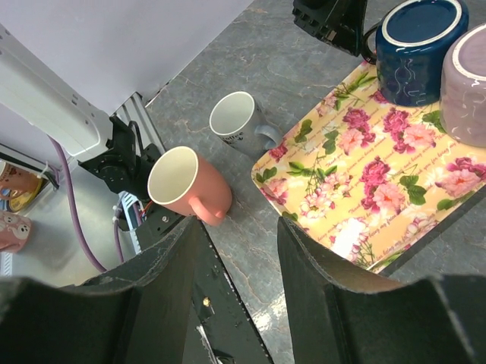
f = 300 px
If the arm is centered on the orange mug @ x=183, y=182 and needs to be centered on the blue mug @ x=415, y=34, does it move left or right in the camera view?
right

After a horizontal flip of the image, would the blue mug @ x=415, y=34 sit on the right side of the orange mug @ x=183, y=182?
no

